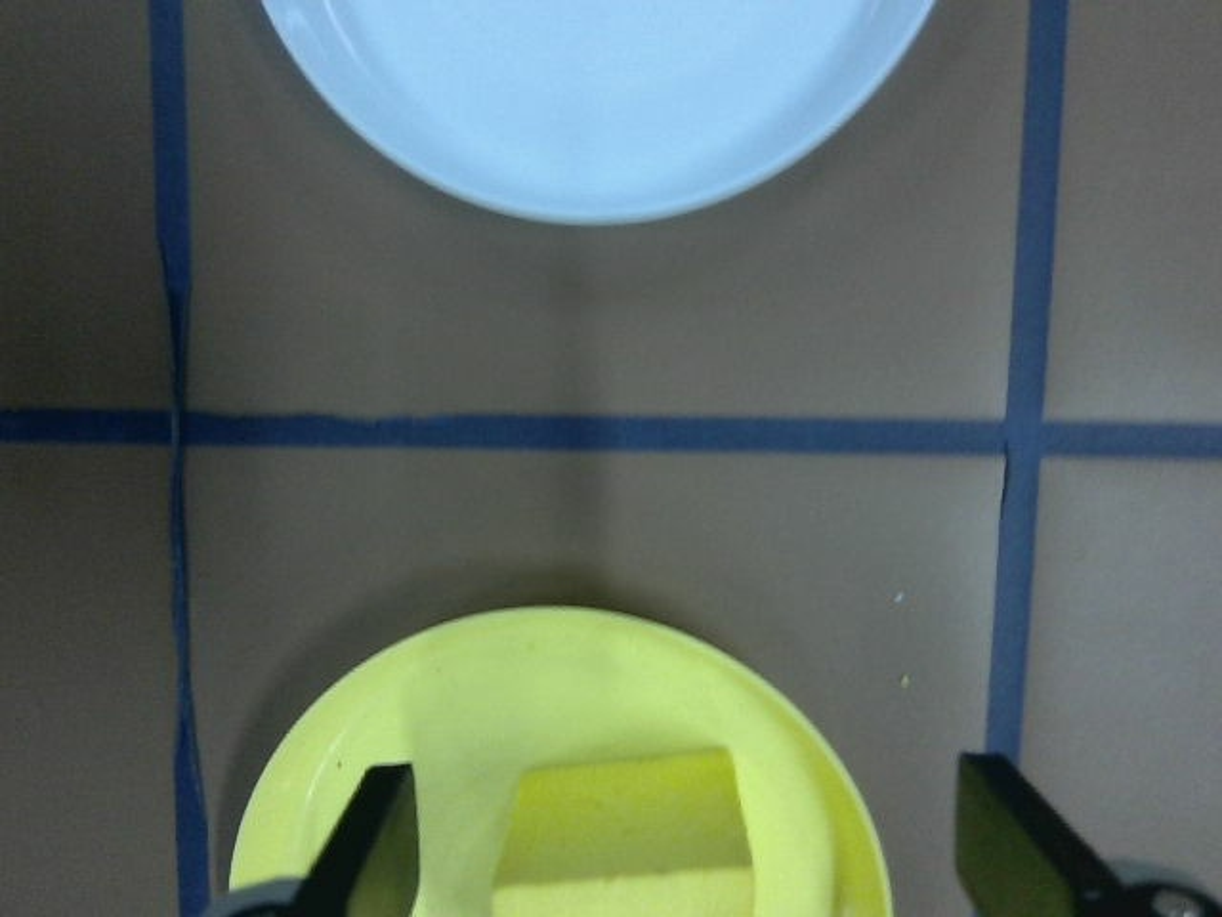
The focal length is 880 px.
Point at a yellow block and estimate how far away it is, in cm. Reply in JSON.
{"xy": [617, 839], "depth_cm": 23.3}
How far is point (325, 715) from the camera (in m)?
0.264
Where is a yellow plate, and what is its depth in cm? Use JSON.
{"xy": [493, 696], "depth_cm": 27.0}
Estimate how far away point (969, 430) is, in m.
0.260
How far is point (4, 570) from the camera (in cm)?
27.7
